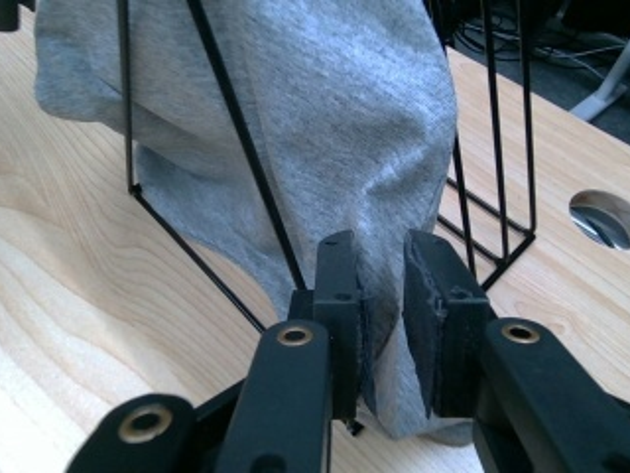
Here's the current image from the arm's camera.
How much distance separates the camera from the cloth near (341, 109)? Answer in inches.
about 5.4 inches
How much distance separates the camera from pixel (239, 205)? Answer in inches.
about 9.3 inches
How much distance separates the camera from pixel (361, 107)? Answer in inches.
about 5.3 inches
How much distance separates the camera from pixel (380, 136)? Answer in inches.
about 4.8 inches
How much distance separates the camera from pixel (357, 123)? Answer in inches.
about 5.3 inches
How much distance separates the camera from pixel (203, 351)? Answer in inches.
about 8.2 inches
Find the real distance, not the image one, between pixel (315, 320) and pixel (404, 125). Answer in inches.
about 2.6 inches
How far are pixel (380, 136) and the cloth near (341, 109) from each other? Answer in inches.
about 0.8 inches
